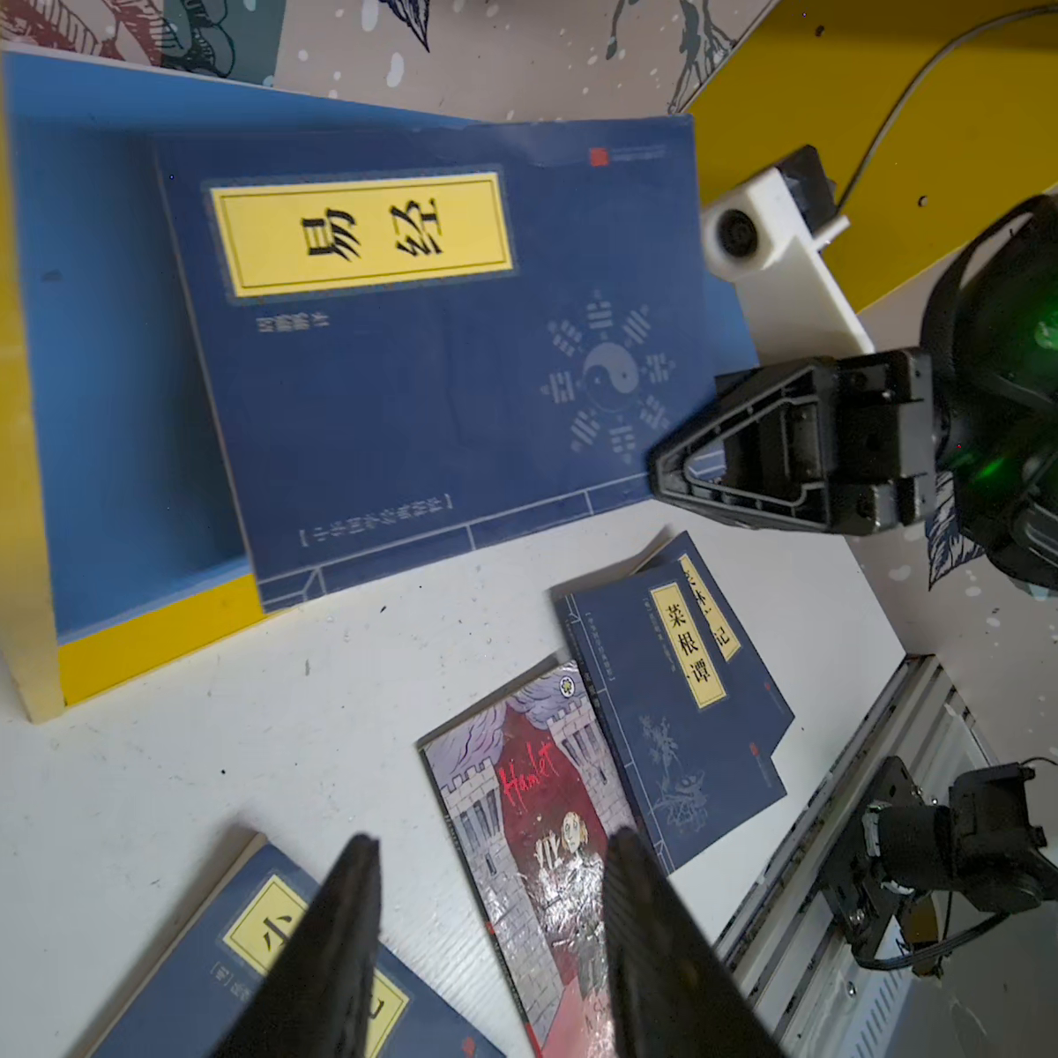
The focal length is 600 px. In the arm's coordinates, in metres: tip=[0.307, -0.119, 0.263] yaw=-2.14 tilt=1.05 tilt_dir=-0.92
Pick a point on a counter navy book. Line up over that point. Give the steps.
Counter navy book: pixel (192, 997)
Spot straight below the gripper: (210, 860)
Error right in the picture ≈ 0.000 m
Error up in the picture ≈ -0.049 m
Picture right, in the arm's axes = (cos(yaw), sin(yaw)) = (cos(-2.14), sin(-2.14)) = (-0.539, -0.842)
Picture up, in the arm's axes = (-sin(yaw), cos(yaw)) = (0.842, -0.539)
Move = error right × picture right + error up × picture up = 0.000 × (-0.539, -0.842) + (-0.049) × (0.842, -0.539) = (-0.041, 0.026) m
New position = tip + move = (0.307, -0.119) + (-0.041, 0.026) = (0.266, -0.093) m
Distance to move = √((-0.041)² + 0.026²) = 0.049 m
Lined up to begin with (within 0.02 m)? 0.049 ≥ 0.02, so no
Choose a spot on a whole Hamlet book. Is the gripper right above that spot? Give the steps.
Whole Hamlet book: pixel (522, 765)
Spot straight below the gripper: (210, 860)
Error right in the picture ≈ 0.176 m
Error up in the picture ≈ 0.048 m
Picture right, in the arm's axes = (cos(yaw), sin(yaw)) = (cos(-2.14), sin(-2.14)) = (-0.539, -0.842)
Picture up, in the arm's axes = (-sin(yaw), cos(yaw)) = (0.842, -0.539)
Move = error right × picture right + error up × picture up = 0.176 × (-0.539, -0.842) + 0.048 × (0.842, -0.539) = (-0.054, -0.174) m
New position = tip + move = (0.307, -0.119) + (-0.054, -0.174) = (0.253, -0.293) m
Distance to move = √((-0.054)² + (-0.174)²) = 0.182 m
Lined up (within 0.02 m)? 0.182 ≥ 0.02, so no
